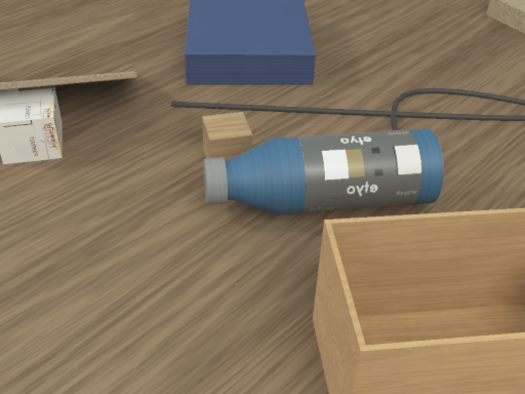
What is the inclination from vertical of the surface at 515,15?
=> 0 deg
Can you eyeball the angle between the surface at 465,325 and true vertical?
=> 90 deg
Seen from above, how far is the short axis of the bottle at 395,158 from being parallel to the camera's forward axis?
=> 8 deg
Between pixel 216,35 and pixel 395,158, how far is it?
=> 23.3 cm
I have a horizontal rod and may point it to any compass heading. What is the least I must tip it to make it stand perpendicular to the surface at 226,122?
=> 90 deg
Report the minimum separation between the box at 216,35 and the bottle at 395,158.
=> 12.9 cm
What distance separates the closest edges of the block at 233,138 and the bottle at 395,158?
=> 1.9 cm
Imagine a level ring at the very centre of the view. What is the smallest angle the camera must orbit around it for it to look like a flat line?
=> 40 deg
